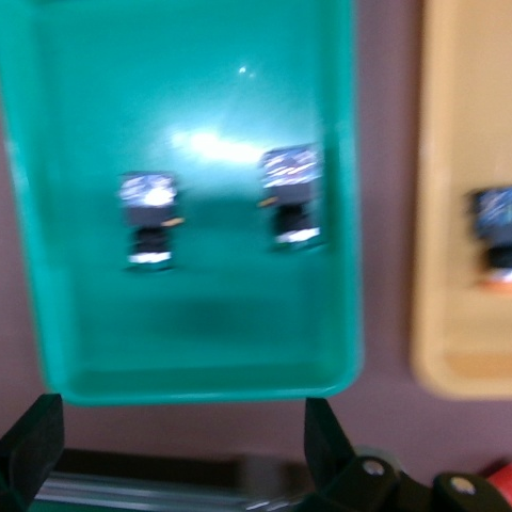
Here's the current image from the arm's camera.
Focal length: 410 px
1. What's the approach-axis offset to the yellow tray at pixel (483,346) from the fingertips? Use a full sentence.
To be level with the yellow tray, the gripper must still advance 16.4 cm.
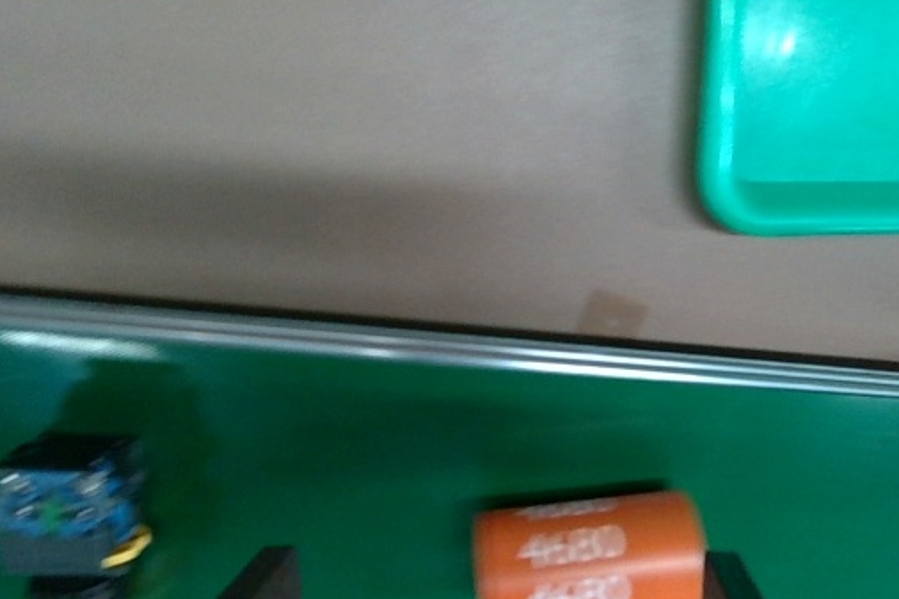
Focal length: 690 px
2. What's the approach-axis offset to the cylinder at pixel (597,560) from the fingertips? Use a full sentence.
To be level with the cylinder at pixel (597,560), the gripper must still advance 8.2 cm.
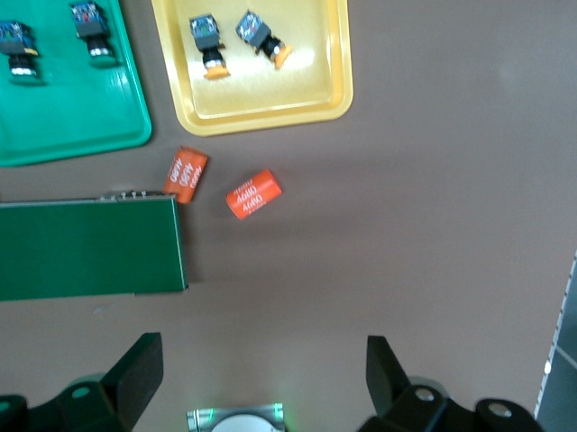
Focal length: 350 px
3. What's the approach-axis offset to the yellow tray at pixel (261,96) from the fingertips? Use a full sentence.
To be level with the yellow tray, the gripper must still advance 40.0 cm.
